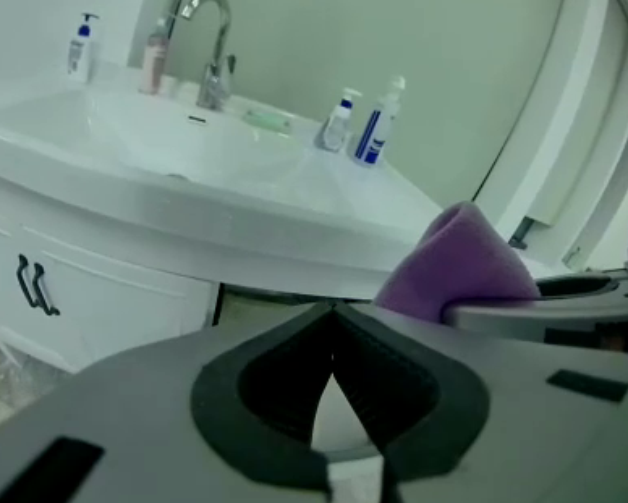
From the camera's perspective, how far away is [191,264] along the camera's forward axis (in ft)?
0.958

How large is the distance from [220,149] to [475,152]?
1141mm

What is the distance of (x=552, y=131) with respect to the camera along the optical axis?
0.767m

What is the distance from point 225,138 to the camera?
19.30 inches

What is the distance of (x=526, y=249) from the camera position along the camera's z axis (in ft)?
5.383

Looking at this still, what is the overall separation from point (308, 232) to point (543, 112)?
1361mm

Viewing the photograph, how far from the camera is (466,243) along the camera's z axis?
110mm

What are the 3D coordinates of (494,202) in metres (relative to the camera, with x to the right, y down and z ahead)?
(0.934, -0.206, 1.069)

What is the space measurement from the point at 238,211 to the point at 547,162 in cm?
145.4

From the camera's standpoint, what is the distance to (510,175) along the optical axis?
3.193ft

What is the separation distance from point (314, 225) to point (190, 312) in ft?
0.803

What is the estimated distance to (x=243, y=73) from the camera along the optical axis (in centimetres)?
63.7

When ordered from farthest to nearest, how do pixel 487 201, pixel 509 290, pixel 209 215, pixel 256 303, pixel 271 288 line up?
1. pixel 487 201
2. pixel 256 303
3. pixel 271 288
4. pixel 209 215
5. pixel 509 290

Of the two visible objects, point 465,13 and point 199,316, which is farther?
point 465,13

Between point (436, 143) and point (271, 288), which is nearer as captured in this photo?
point (271, 288)

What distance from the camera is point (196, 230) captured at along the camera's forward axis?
21.9 centimetres

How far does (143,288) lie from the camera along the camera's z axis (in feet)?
1.015

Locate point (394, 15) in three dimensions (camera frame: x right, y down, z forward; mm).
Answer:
(275, -792, 556)

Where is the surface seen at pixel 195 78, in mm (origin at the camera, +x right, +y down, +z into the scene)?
(-404, -538, 621)

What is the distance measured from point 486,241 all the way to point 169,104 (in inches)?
24.64

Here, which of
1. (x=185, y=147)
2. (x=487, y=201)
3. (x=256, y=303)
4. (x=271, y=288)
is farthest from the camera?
(x=487, y=201)

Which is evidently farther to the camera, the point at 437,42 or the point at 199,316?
the point at 437,42

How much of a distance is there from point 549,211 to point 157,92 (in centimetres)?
230.9
